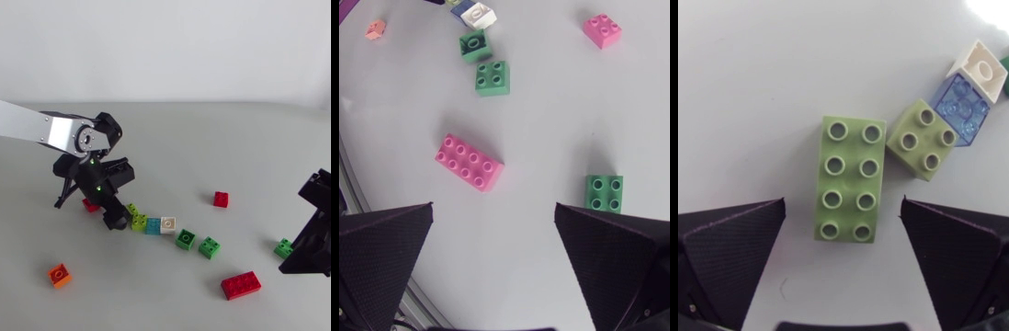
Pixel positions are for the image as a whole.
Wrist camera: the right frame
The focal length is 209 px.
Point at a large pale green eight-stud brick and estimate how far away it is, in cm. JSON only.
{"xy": [850, 179], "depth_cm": 9.7}
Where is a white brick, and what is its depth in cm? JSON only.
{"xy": [981, 68], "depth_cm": 10.2}
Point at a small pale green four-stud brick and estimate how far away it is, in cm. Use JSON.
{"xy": [922, 139], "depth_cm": 9.9}
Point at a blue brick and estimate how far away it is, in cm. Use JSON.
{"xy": [960, 109], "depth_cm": 10.1}
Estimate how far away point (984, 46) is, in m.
0.098
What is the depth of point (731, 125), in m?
0.116
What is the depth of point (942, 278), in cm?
6.8
